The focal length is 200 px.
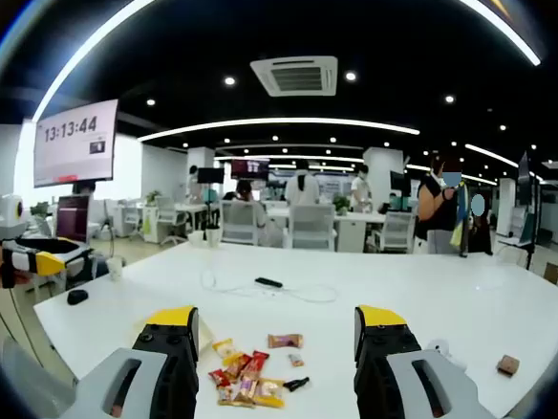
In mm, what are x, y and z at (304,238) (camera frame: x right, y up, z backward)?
(261, -300, -2060)

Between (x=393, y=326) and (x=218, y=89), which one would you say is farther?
(x=218, y=89)

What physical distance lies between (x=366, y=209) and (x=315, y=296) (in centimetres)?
362.0

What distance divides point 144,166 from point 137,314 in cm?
559.6

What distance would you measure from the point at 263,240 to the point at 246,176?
1.040 meters

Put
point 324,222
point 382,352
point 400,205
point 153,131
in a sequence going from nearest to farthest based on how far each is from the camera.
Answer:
point 382,352 → point 324,222 → point 400,205 → point 153,131

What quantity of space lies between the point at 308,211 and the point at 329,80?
163.5cm

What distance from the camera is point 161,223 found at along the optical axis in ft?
11.727

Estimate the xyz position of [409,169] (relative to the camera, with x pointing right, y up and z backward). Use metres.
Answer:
(3.876, 1.206, -5.051)

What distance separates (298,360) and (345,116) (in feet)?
14.407

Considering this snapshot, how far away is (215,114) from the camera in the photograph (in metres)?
3.904

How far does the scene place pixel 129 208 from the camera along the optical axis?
3676mm

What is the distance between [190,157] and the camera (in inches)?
223.65

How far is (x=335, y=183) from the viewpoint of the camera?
16.651 ft

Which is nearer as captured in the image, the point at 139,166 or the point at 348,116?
the point at 348,116

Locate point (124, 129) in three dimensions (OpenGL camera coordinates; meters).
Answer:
(-3.981, 2.114, -3.821)

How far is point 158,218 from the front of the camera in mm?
3446

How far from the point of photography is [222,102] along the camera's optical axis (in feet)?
11.039

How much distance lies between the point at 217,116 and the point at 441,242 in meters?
4.524

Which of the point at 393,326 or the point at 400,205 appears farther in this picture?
the point at 400,205

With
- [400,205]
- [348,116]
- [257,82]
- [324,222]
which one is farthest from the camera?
[348,116]

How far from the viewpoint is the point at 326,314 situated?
0.543 meters

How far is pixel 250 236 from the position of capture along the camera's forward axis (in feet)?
7.949
